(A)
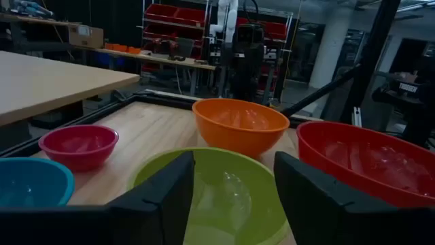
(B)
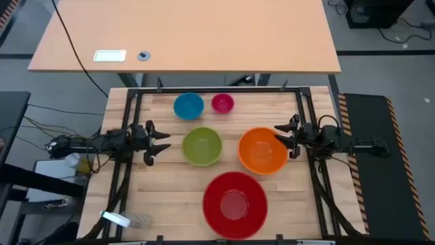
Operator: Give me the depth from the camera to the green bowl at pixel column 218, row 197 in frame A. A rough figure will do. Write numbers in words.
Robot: thirty-four centimetres
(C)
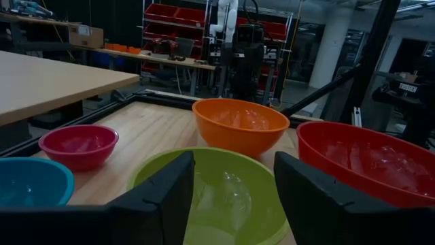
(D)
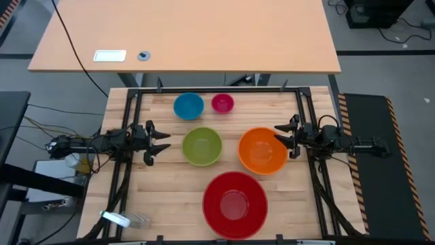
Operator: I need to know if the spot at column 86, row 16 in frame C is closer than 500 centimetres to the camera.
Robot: yep
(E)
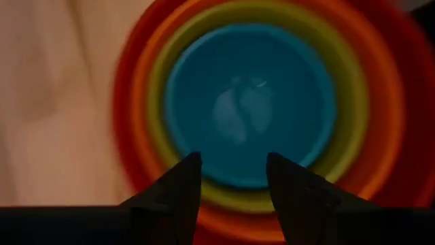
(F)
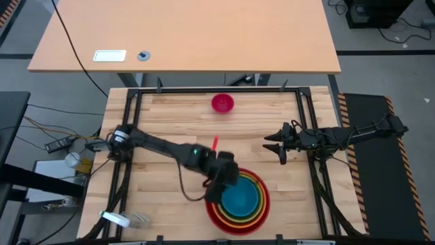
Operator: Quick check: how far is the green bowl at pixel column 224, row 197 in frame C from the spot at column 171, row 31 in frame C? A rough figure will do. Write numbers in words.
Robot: four hundred two centimetres
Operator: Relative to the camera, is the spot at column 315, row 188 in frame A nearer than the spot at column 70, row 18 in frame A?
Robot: yep
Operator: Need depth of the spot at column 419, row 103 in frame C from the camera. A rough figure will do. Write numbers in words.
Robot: sixty-four centimetres
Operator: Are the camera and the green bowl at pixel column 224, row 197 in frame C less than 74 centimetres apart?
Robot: yep
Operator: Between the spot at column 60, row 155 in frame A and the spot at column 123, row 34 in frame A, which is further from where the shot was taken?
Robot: the spot at column 123, row 34 in frame A
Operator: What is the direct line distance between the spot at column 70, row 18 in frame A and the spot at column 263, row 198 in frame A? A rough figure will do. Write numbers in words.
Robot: four hundred forty-two centimetres
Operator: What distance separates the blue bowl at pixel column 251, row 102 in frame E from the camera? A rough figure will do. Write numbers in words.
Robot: twenty-one centimetres
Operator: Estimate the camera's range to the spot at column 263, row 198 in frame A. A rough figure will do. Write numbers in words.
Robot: thirty centimetres
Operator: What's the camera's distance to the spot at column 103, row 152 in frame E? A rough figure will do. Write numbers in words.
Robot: twenty-five centimetres
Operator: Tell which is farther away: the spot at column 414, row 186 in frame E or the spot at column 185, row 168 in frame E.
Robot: the spot at column 414, row 186 in frame E
